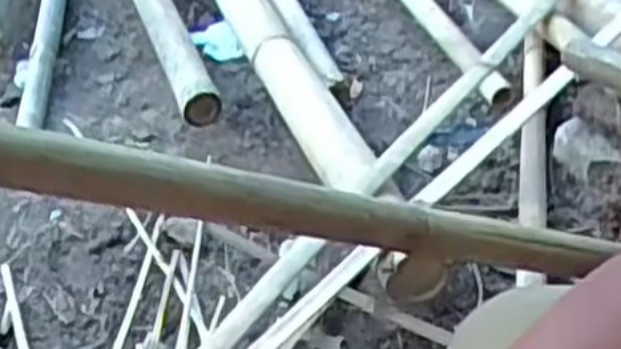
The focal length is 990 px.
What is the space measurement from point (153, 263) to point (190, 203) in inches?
18.29

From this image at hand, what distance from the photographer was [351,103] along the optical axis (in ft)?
4.660

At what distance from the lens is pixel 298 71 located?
4.418ft

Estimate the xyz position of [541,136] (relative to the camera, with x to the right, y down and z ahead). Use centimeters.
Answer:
(27.4, -4.5, 117.4)

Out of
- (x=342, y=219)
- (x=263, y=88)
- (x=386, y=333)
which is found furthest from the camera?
(x=263, y=88)

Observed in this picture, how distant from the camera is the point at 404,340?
3.574 feet

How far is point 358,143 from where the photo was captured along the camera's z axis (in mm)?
1280

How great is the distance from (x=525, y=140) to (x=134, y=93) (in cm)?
61.1

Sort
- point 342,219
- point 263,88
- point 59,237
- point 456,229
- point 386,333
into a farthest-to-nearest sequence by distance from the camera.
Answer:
point 263,88 > point 59,237 > point 386,333 > point 456,229 > point 342,219

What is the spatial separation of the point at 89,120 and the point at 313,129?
0.364 m

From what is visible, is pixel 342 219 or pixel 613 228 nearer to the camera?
pixel 342 219

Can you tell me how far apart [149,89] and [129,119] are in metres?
0.072

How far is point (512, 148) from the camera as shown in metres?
1.243

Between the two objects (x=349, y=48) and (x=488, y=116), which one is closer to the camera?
(x=488, y=116)

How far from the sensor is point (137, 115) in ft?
4.688

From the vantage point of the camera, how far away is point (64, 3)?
1.711 meters

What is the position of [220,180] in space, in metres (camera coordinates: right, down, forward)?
(-0.072, 0.005, 0.782)

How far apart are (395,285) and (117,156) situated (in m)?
0.437

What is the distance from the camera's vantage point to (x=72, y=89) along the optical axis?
1512mm

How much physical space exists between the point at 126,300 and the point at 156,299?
35 mm

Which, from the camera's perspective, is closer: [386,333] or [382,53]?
[386,333]

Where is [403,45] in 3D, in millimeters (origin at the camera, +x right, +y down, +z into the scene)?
(141, -195, 1493)

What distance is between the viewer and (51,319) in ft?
3.845
